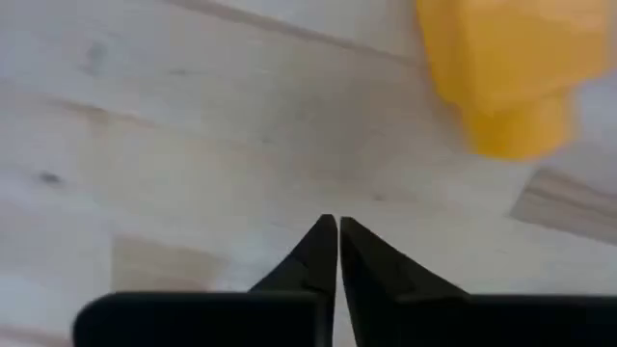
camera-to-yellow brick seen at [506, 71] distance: 7.1 cm
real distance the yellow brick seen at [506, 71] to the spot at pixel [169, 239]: 13.1 cm
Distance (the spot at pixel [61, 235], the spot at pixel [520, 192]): 18.7 cm
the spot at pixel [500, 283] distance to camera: 13.5 cm
